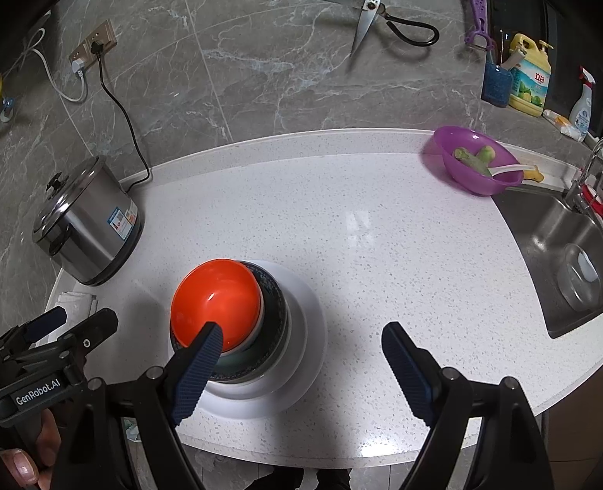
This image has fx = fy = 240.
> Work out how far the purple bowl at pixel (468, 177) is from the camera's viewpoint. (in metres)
Around 0.357 metres.
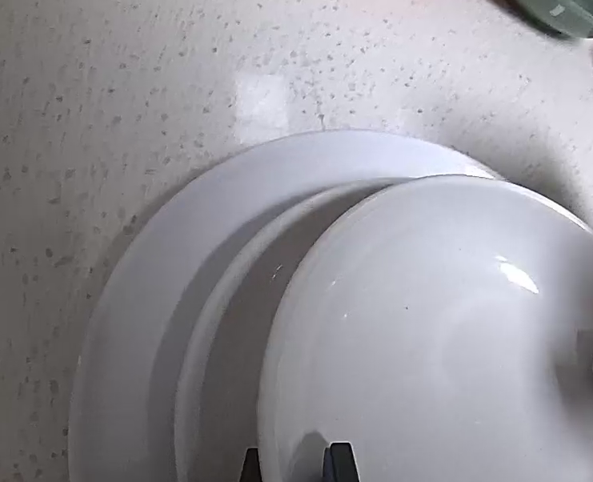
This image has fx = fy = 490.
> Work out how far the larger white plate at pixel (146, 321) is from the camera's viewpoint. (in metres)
Around 0.143 metres.
